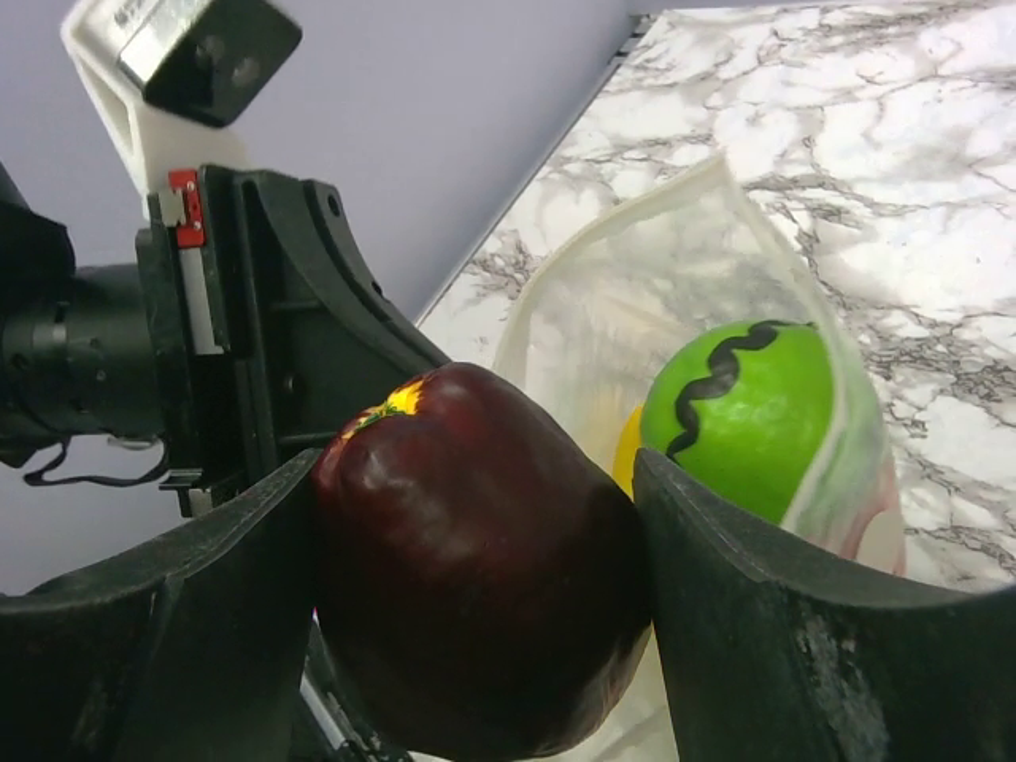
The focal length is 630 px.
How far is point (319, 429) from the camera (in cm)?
18.9
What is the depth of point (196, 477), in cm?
16.9
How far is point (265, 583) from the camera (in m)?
0.104
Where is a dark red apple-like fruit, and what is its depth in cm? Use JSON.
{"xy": [477, 572], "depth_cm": 10.6}
